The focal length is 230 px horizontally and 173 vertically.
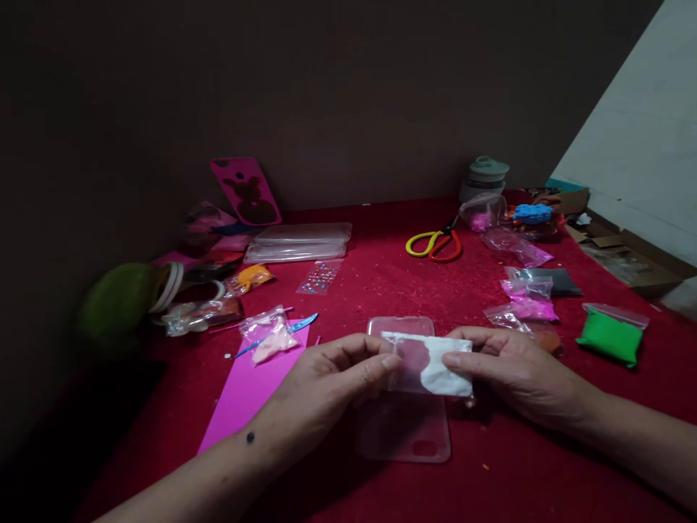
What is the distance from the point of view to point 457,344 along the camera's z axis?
7.20 inches

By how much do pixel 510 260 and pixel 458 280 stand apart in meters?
0.101

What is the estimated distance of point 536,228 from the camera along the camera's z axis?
1.073 feet

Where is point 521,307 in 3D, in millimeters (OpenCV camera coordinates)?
(205, 73, 247)

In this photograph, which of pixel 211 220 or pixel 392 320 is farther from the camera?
pixel 211 220

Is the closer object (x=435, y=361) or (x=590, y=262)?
(x=435, y=361)

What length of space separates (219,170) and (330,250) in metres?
0.273

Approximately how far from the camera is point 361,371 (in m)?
0.167

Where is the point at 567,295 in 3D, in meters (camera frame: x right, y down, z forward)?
(0.279, 0.057, 0.255)

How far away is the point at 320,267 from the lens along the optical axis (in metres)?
0.379

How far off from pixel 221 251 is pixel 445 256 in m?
0.377

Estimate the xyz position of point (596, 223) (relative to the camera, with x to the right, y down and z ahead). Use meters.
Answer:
(1.466, -0.299, 1.162)

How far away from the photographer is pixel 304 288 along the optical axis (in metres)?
0.349

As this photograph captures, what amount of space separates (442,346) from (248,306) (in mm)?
268

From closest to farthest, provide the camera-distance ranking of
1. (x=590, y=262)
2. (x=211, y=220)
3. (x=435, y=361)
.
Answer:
(x=435, y=361)
(x=590, y=262)
(x=211, y=220)

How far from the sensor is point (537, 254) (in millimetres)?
314

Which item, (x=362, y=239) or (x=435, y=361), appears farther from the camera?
(x=362, y=239)

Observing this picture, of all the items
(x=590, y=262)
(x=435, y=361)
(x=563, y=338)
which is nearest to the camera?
(x=435, y=361)

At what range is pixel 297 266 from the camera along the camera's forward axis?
0.389 m

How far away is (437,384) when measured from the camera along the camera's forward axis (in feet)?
0.571

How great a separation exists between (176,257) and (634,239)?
186.6 cm

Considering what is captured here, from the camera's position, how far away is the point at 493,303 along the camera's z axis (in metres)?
0.273

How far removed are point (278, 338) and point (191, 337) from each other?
0.119m
